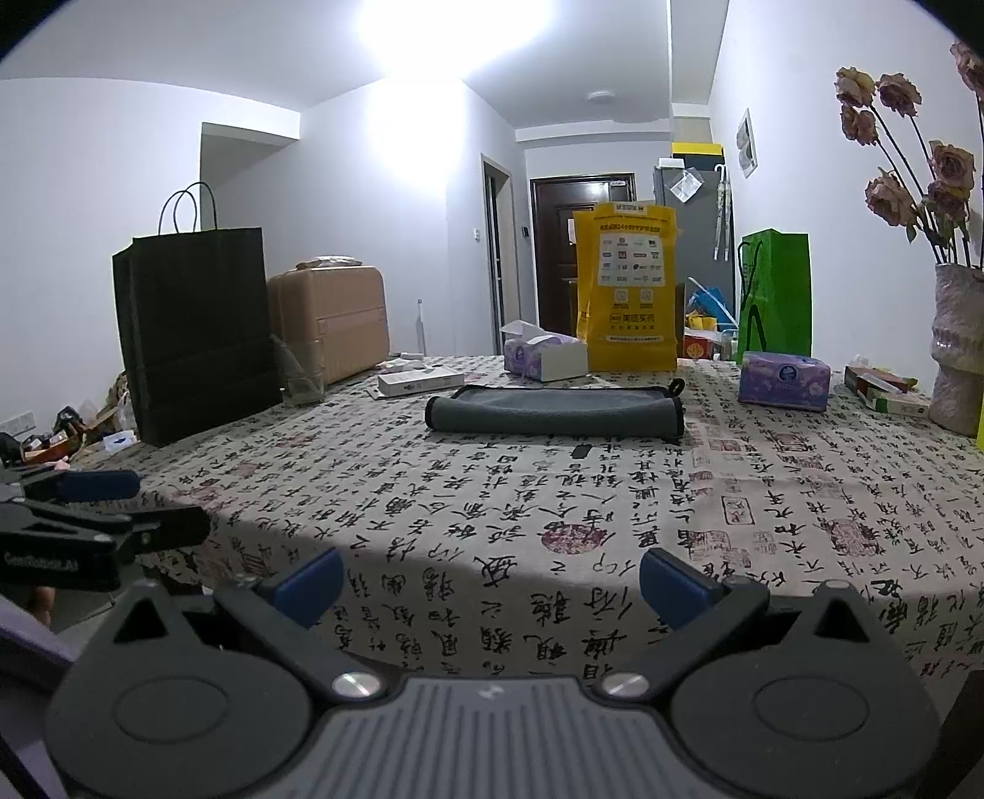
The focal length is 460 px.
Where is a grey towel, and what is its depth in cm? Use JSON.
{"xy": [476, 409], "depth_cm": 51.7}
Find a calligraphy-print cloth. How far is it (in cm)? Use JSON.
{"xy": [490, 553], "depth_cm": 28.9}
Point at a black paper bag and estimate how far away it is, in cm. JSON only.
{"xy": [192, 317], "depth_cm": 57.1}
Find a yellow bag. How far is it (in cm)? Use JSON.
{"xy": [626, 242], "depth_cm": 69.7}
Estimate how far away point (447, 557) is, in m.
0.288
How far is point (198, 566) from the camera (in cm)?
38.9
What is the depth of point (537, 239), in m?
4.798
